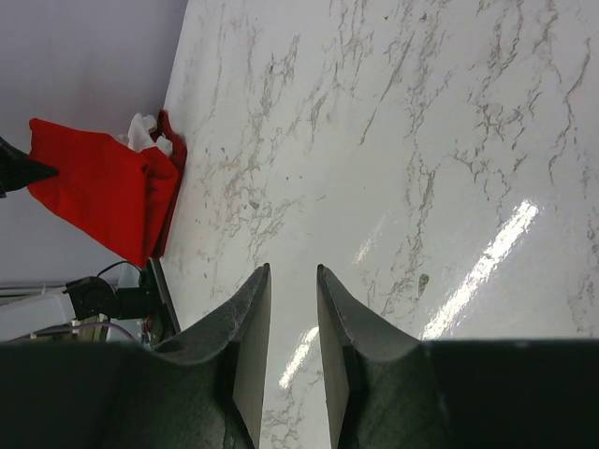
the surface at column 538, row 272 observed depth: 0.19 meters.
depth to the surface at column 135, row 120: 0.75 meters.
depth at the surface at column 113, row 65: 0.73 meters.
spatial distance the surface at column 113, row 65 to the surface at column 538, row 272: 0.82 meters.
